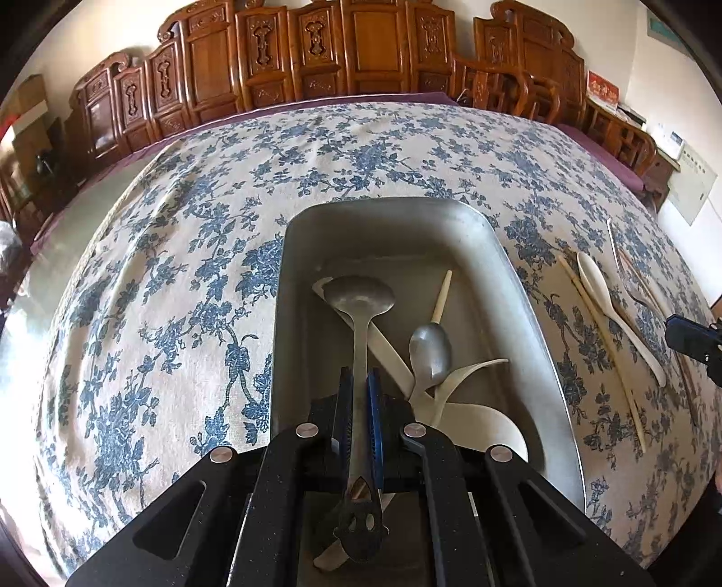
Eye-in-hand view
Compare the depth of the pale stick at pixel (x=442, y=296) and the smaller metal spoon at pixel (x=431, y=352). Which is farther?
The pale stick
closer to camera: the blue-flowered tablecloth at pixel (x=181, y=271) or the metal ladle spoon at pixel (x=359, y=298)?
The metal ladle spoon
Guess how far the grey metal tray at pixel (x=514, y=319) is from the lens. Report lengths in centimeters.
13.3 centimeters
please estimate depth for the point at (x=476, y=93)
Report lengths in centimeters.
72.5 centimeters
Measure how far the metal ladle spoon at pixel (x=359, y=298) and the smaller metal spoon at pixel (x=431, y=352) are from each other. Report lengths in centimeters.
5.1 centimeters
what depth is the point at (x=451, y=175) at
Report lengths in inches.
11.2 inches
